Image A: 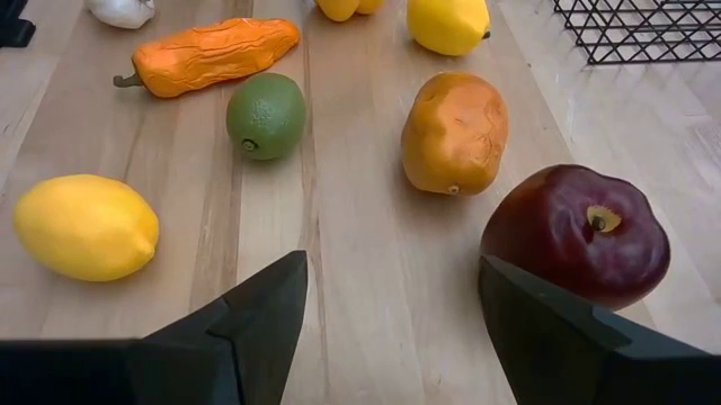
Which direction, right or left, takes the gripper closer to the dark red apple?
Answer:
right
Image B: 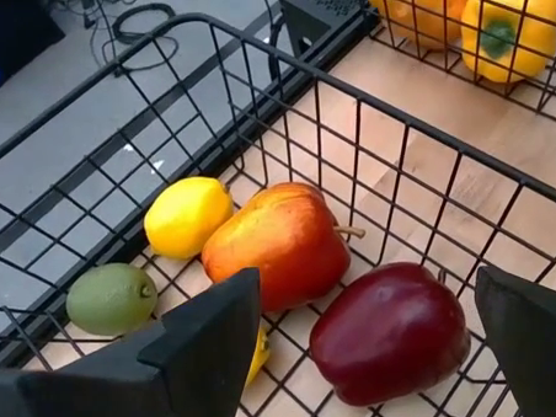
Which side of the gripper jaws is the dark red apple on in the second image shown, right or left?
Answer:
right
